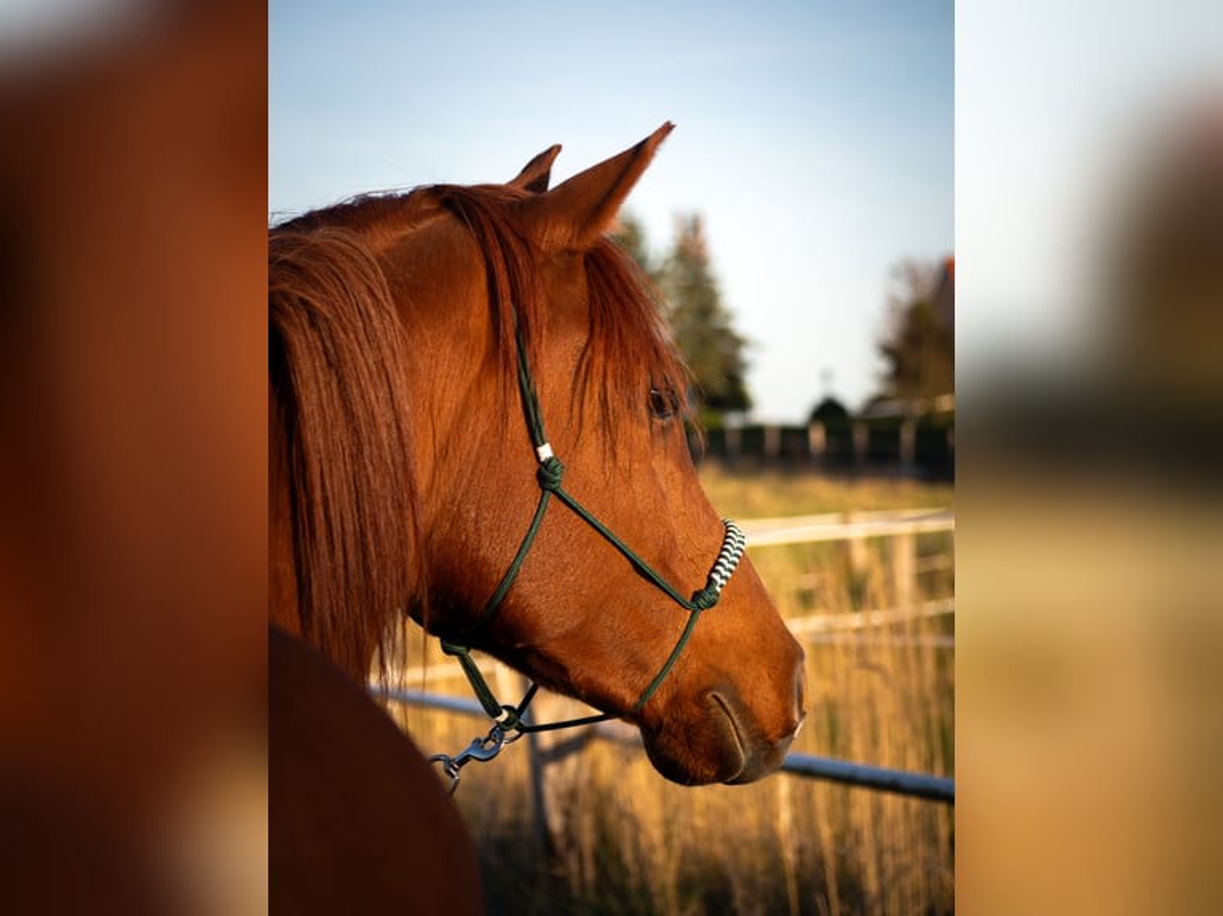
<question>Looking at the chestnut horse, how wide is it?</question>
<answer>0.50 m</answer>
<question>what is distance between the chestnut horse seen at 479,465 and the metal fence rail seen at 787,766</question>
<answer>1.19 m</answer>
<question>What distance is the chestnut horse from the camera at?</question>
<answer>1.67 m</answer>
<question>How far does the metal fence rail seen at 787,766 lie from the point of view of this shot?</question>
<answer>2.65 m</answer>
